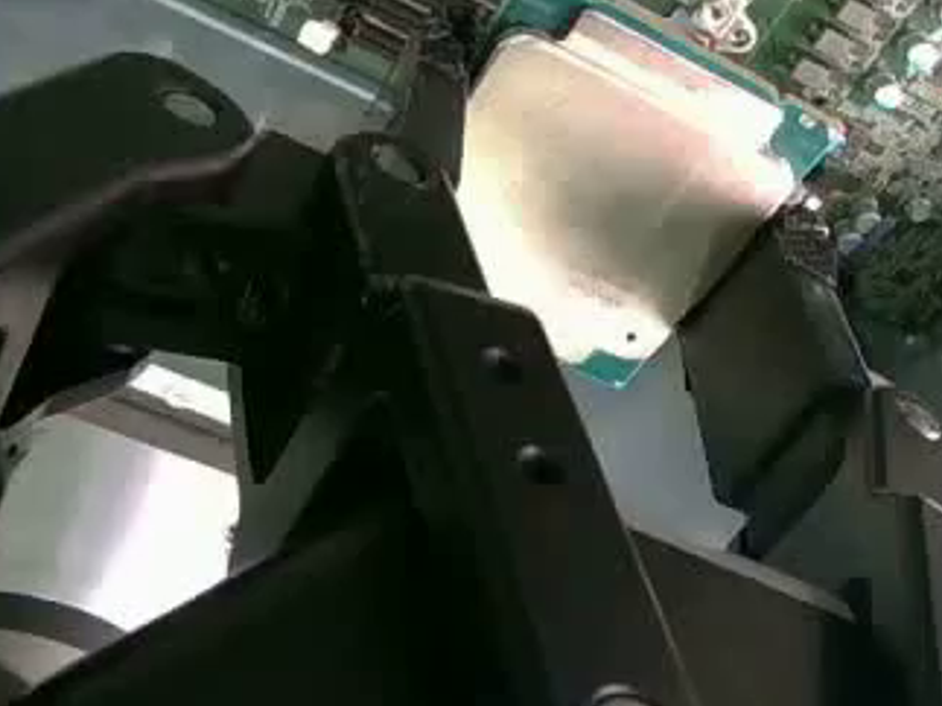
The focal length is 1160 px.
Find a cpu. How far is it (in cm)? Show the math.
Location: (625, 211)
Edge pixels: (494, 56), (722, 269)
Size in pixels = √((722 - 494)² + (269 - 56)²) = 312 px
True size ≈ 4.1 cm
Depth = focal length × true size / size in pixels = 1160 × 4.1 / 312 = 15.2 cm
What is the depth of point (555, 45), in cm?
14.0
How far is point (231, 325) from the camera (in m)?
0.109
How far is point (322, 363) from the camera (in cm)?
10.1
